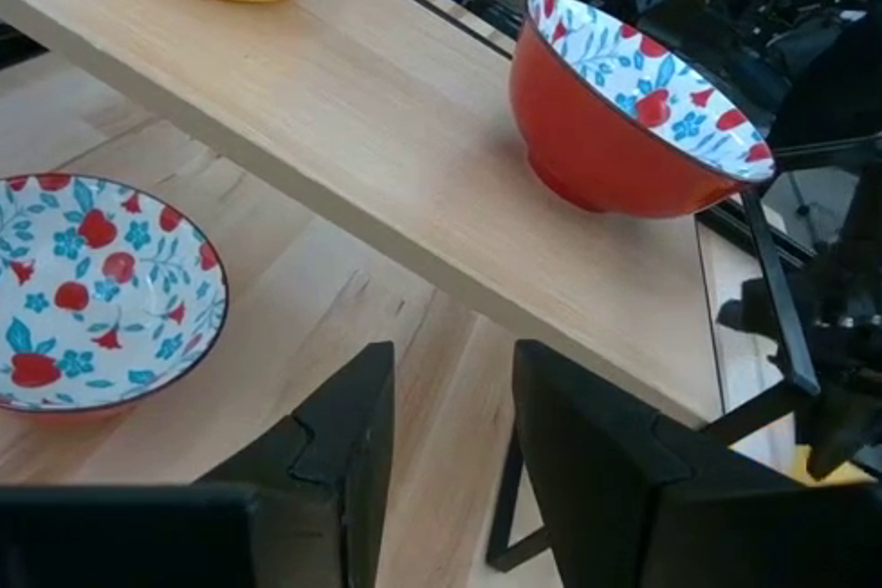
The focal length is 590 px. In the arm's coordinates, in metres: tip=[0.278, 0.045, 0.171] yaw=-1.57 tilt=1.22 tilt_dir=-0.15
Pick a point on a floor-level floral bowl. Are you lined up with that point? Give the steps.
Floor-level floral bowl: pixel (55, 291)
Spot straight below the gripper: below the picture
Error right in the picture ≈ -0.124 m
Error up in the picture ≈ 0.127 m
Picture right, in the arm's axes = (cos(yaw), sin(yaw)) = (cos(-1.57), sin(-1.57)) = (0.001, -1.000)
Picture up, in the arm's axes = (-sin(yaw), cos(yaw)) = (1.000, 0.001)
Move = error right × picture right + error up × picture up = -0.124 × (0.001, -1.000) + 0.127 × (1.000, 0.001) = (0.127, 0.124) m
New position = tip + move = (0.278, 0.045) + (0.127, 0.124) = (0.405, 0.169) m
Distance to move = √(0.127² + 0.124²) = 0.177 m
Lined up (within 0.02 m)? 0.177 ≥ 0.02, so no
